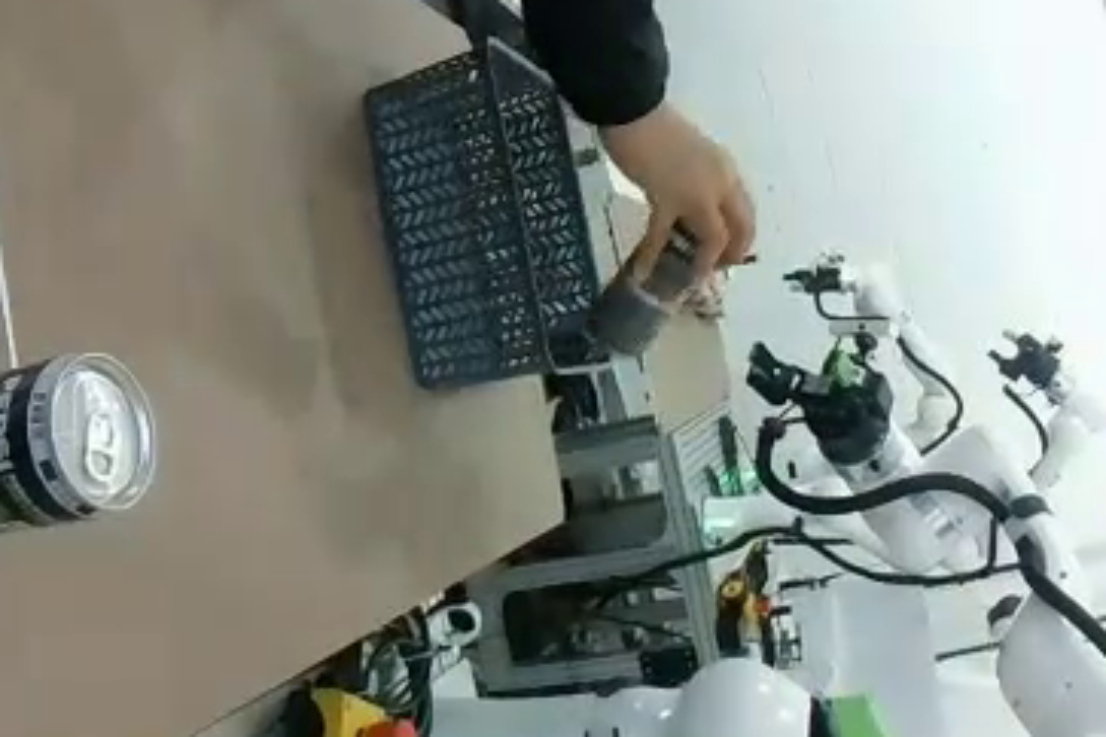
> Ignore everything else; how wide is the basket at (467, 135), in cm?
That'd be about 17.2 cm.
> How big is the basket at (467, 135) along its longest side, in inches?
Maybe 11.3 in.
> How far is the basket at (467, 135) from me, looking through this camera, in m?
0.931 m or so.
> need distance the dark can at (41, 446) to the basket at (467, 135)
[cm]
I get 66.1 cm.
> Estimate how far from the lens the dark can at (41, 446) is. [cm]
I'd estimate 34.1 cm.
